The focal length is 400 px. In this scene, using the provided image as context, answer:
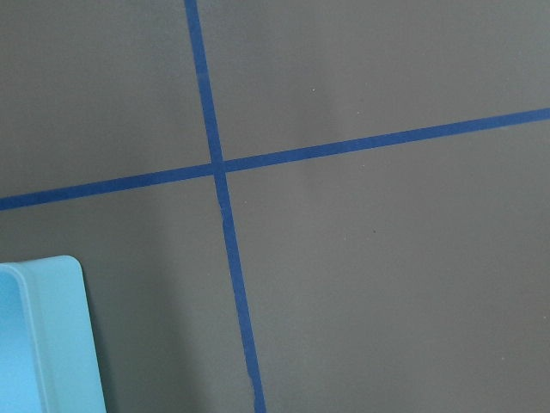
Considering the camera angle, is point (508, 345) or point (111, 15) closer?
point (111, 15)

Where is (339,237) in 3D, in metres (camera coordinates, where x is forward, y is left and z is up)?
(0.355, -0.057, -0.029)

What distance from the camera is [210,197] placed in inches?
13.52

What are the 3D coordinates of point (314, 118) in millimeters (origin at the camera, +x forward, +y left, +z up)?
(350, -34, 77)

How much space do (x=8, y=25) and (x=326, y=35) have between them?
26.7 centimetres

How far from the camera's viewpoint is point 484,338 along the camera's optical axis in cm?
36.9

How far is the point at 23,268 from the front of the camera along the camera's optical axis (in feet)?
0.782

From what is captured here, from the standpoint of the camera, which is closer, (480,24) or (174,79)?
(174,79)

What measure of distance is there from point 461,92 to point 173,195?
27.5cm

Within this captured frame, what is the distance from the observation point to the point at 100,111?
1.093 feet

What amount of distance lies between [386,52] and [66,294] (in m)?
0.330

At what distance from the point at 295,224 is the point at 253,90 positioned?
0.122m

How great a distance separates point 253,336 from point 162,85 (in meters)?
0.231

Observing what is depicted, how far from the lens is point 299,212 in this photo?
35.1cm

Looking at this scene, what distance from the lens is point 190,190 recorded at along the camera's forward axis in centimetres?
34.2

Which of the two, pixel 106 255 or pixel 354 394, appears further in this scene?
pixel 354 394

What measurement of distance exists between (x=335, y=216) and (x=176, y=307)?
0.160 meters

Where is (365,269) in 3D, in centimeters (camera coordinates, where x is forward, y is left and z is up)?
(35.7, -8.2, -5.8)

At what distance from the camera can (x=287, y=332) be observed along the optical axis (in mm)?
352

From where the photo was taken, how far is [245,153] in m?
0.345

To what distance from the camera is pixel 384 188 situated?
35.7cm
